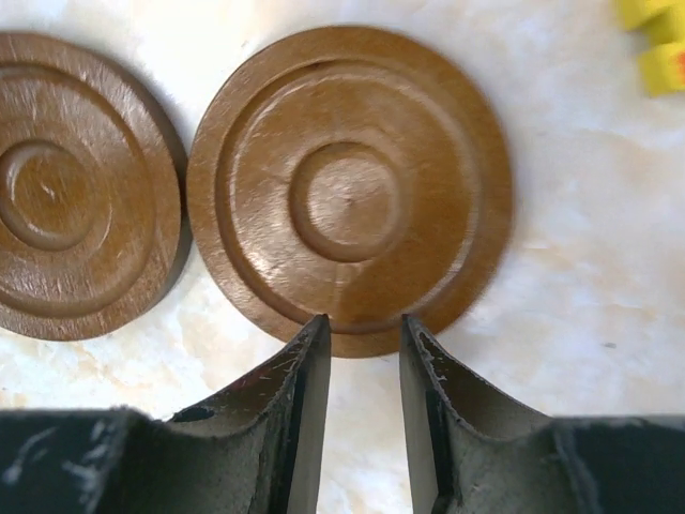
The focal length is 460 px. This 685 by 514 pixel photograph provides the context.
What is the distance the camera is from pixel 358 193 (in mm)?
157

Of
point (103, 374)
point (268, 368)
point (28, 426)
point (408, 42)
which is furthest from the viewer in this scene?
point (103, 374)

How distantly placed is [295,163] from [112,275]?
81 mm

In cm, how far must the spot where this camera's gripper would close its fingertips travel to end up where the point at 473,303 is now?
3.9

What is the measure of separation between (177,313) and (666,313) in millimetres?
181

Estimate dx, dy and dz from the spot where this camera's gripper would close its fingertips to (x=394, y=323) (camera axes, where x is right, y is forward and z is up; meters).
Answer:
(0.011, 0.014, -0.002)

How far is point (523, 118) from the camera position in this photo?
0.484 ft

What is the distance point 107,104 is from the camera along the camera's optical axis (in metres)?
0.162

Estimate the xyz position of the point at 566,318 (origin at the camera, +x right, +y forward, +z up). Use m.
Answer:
(0.080, 0.159, -0.022)

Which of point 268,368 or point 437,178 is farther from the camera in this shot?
point 437,178

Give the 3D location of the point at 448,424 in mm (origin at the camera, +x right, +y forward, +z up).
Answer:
(16, 66, -24)

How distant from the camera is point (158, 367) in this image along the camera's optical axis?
0.193 meters

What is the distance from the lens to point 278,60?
148mm

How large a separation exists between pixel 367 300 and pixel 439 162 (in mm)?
53

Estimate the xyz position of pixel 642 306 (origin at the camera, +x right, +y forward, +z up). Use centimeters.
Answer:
(10.5, 15.4, -1.7)

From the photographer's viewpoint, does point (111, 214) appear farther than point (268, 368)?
Yes

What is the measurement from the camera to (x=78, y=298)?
18.2 centimetres

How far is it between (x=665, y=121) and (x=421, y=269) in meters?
0.092

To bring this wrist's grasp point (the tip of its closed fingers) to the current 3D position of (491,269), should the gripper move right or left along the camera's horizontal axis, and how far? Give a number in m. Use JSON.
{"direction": "right", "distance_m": 0.043}

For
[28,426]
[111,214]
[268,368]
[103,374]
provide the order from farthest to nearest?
[103,374], [111,214], [268,368], [28,426]

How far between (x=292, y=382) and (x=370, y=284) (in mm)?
75

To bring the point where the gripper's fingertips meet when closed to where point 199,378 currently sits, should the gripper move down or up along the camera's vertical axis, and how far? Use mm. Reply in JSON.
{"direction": "down", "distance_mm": 27}

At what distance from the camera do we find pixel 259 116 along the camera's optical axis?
0.154 metres

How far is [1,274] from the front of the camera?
186 mm

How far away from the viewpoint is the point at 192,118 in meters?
0.167

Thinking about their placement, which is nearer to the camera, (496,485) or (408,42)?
(496,485)

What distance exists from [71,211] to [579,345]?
0.632ft
